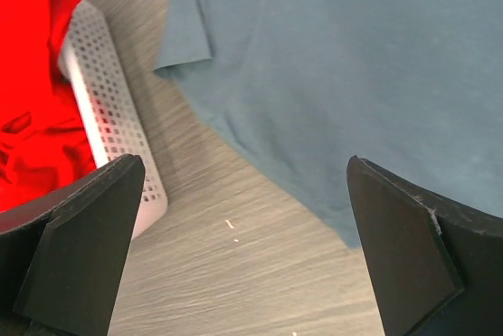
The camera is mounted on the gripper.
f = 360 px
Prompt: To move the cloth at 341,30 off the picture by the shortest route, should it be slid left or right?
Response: Right.

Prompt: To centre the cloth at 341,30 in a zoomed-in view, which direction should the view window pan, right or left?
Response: Right.

